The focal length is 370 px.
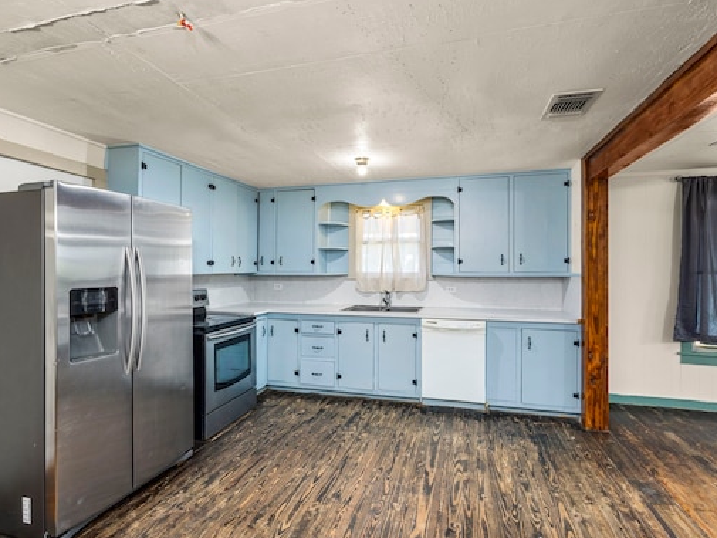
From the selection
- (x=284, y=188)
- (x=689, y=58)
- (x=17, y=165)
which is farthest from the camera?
(x=284, y=188)

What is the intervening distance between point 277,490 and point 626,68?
3.04 metres

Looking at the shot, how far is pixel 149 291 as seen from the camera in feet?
7.77

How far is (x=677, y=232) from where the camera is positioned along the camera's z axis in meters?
3.46

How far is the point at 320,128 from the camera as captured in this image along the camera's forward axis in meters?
2.50

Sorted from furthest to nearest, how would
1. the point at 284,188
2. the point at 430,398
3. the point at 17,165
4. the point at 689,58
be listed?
the point at 284,188
the point at 430,398
the point at 17,165
the point at 689,58

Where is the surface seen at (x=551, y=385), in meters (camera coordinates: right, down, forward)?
(1.81, 1.08, 3.38)

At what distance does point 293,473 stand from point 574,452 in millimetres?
2094

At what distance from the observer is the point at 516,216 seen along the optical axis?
145 inches

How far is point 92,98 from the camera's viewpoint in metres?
2.10

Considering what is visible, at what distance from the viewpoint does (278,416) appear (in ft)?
11.5

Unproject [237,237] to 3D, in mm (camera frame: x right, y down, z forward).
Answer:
(-1338, -354, 4133)

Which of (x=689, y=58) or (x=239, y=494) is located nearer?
(x=689, y=58)

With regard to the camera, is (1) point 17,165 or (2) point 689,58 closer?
(2) point 689,58

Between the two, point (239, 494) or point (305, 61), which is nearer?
point (305, 61)

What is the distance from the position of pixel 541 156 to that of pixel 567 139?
1.48ft

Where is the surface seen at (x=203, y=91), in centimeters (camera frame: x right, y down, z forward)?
(-83, -96, 198)

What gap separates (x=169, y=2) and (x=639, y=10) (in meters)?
1.69

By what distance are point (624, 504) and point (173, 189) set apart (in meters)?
3.94

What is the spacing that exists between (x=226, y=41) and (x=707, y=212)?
4.21m

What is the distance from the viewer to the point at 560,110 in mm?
2156

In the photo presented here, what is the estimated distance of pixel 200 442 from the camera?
3001mm

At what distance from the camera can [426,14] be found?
1336 mm
